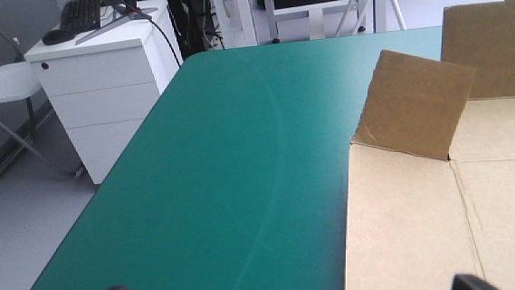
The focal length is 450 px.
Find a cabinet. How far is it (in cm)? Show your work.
Position in the image: (109, 82)
Edges: (58, 118), (179, 52)
Size in the image = sqrt((179 - 58)^2 + (118 - 52)^2) = 138 px
Real size ≈ 52.7 cm
Distance from the camera = focal length * real size / size in the image = 450 * 52.7 / 138 = 171.8 cm
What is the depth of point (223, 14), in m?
2.462
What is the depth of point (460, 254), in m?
0.347
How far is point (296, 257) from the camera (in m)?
0.369
